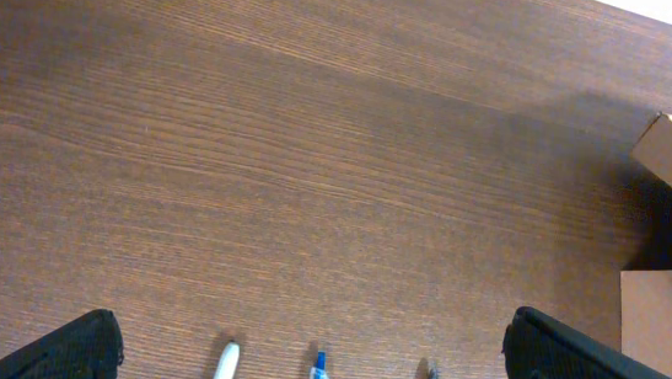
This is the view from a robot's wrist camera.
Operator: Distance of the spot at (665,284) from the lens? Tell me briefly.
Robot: Depth: 12.0 in.
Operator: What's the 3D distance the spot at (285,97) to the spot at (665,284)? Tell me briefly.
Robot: About 12.5 in.
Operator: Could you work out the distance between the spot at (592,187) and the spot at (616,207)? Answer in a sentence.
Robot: I'd say 1.1 in.
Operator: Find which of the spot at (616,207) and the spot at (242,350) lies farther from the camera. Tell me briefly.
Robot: Probably the spot at (616,207).
